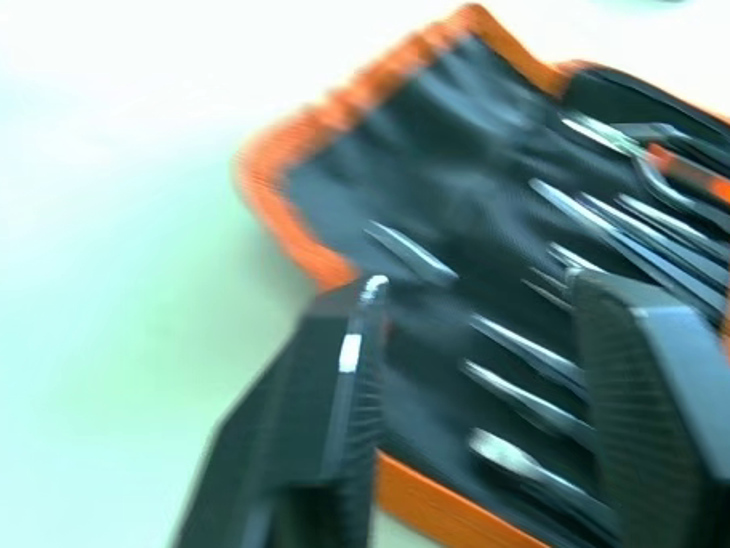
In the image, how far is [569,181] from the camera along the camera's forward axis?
189 millimetres

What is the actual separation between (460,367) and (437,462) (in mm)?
23

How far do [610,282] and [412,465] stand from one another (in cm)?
6.7

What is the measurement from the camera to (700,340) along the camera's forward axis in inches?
2.66

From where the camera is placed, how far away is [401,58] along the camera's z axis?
208 millimetres

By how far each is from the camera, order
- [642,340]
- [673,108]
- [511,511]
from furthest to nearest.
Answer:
[673,108]
[511,511]
[642,340]

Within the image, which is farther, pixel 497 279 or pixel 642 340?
pixel 497 279

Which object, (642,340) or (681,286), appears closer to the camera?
(642,340)

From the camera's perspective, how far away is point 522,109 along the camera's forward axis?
0.218 m

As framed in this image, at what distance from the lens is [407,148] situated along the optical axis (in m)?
0.191

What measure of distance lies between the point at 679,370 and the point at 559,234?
117 mm

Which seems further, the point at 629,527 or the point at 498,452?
the point at 498,452

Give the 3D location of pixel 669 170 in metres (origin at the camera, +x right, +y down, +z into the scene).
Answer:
(0.101, -0.034, 0.198)

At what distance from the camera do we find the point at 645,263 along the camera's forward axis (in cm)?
17.1

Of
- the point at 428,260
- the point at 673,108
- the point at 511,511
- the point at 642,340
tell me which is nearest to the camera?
the point at 642,340

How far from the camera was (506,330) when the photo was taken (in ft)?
0.500

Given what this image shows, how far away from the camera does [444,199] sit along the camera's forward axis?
0.586 ft

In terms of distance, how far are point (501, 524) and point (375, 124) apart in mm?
118

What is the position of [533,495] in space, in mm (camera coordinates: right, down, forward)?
(36, 47, 132)

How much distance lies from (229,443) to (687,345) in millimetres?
51

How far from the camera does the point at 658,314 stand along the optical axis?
71 millimetres

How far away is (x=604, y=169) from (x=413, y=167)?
0.059m

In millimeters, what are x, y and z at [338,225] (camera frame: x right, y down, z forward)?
(-7, -13, 167)
